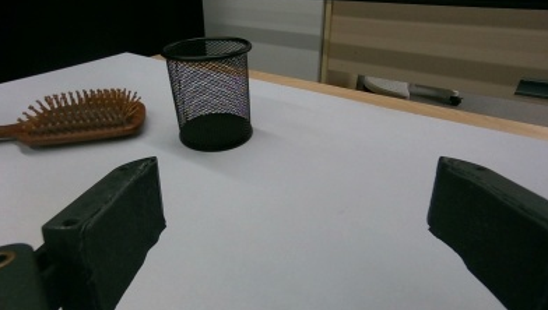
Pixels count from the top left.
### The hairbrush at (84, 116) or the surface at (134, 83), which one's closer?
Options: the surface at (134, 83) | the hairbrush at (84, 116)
the hairbrush at (84, 116)

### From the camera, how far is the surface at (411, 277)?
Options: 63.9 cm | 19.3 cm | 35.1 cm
19.3 cm

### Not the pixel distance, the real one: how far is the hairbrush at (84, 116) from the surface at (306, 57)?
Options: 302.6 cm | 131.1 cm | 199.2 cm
131.1 cm

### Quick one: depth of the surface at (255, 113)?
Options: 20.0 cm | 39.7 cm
39.7 cm

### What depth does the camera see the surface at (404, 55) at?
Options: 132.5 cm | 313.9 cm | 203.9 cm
132.5 cm

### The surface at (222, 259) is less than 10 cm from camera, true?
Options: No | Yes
No

